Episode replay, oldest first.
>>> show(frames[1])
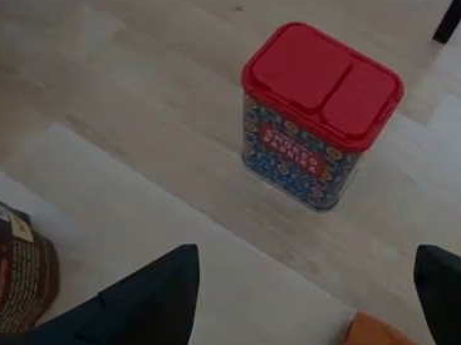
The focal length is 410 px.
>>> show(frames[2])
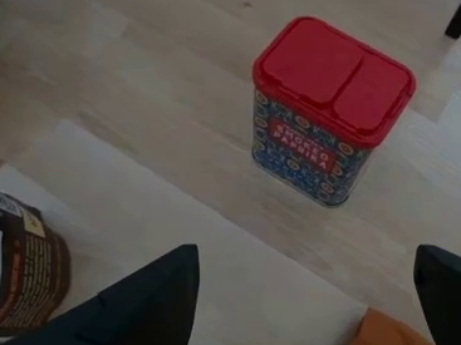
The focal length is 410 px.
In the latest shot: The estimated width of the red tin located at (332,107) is 6 cm.
